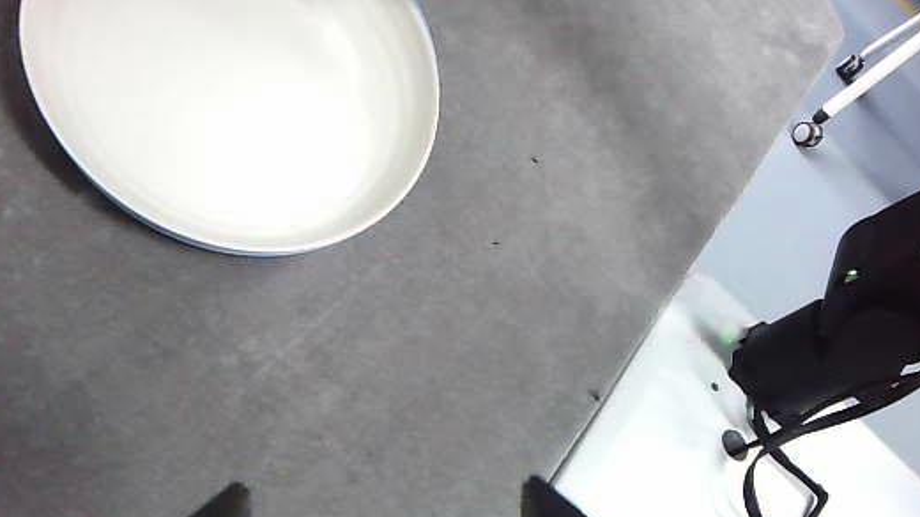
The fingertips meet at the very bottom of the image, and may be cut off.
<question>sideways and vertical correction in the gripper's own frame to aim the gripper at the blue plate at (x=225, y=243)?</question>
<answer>Left by 8 centimetres, down by 3 centimetres</answer>
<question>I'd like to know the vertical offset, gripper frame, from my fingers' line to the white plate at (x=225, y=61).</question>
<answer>Up by 5 centimetres</answer>
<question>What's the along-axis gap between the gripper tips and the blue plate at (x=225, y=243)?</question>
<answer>Approximately 26 centimetres</answer>
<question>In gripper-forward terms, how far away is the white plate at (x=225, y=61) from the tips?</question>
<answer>Approximately 35 centimetres</answer>
